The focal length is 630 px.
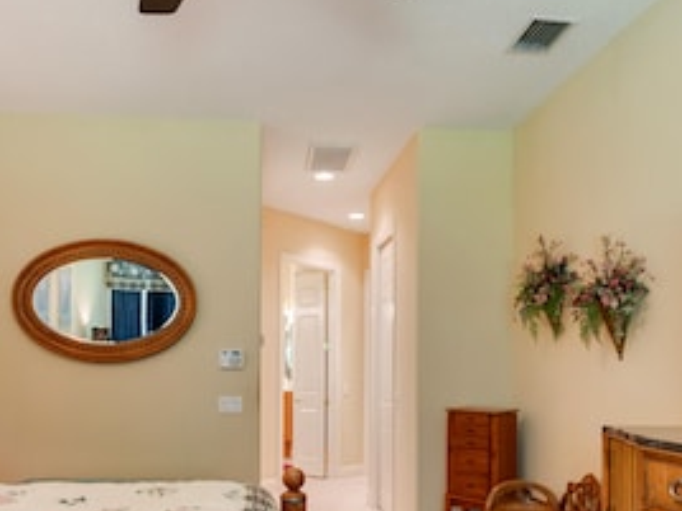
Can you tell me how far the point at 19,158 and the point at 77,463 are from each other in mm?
1910

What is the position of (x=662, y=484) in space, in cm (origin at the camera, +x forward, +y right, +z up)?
(185, 93, -68)

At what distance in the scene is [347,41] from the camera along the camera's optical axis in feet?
10.6

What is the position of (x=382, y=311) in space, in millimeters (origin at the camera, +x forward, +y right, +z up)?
(5218, 316, -500)

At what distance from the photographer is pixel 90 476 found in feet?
11.7

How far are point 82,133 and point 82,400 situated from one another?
1648mm

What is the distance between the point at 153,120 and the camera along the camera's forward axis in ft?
13.2

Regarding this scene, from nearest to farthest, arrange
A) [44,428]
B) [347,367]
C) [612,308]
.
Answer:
[612,308] < [44,428] < [347,367]

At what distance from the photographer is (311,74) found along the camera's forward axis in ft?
11.6

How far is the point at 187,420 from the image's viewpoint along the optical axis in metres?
3.73

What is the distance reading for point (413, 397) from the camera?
13.5 feet

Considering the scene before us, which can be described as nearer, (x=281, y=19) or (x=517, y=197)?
(x=281, y=19)

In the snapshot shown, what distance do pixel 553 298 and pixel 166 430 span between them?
238cm

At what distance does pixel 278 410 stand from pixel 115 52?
4.37 meters

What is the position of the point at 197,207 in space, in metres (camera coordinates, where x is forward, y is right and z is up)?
(3.98, -0.92, 0.27)

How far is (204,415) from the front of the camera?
3.75m

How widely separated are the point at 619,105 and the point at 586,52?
0.38 meters

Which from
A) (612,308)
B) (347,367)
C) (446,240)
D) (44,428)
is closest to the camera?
(612,308)

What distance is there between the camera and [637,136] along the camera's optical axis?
3101 mm

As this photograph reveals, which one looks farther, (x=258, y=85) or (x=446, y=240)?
(x=446, y=240)

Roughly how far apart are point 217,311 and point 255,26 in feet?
5.38

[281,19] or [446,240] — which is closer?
[281,19]

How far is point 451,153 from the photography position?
4.39 meters
